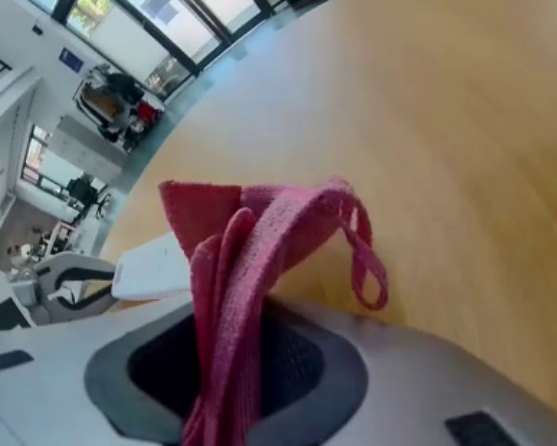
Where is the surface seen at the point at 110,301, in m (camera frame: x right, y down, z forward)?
(-0.208, 0.111, 0.227)

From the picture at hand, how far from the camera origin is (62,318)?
18.1 centimetres

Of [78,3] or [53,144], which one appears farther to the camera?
[53,144]

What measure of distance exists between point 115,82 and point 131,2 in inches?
52.44

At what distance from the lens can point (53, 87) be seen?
82.19 inches

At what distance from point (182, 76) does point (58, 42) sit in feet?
7.401

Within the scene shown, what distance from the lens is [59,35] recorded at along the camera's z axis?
1.476 m

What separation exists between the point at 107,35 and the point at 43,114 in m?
2.205

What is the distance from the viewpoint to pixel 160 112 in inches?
127.10

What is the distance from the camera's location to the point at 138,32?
84.48 inches

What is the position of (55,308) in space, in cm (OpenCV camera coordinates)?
(-25.8, 12.1, 17.8)

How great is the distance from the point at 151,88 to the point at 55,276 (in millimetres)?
4278

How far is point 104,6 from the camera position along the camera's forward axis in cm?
159.1

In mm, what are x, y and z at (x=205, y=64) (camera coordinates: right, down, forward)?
(-1163, -2685, 2931)

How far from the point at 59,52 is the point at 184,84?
230.9cm

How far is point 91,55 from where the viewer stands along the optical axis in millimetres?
2002

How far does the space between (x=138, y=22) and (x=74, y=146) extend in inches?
107.91

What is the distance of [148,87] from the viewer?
2991 mm

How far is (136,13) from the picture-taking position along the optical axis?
188.8 cm
